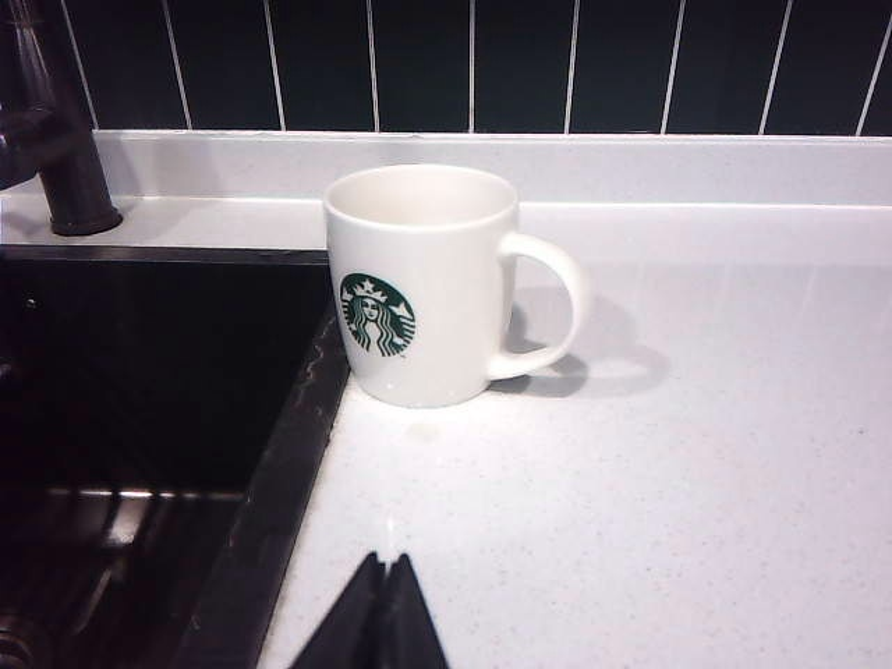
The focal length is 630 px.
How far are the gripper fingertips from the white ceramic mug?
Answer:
16.9 cm.
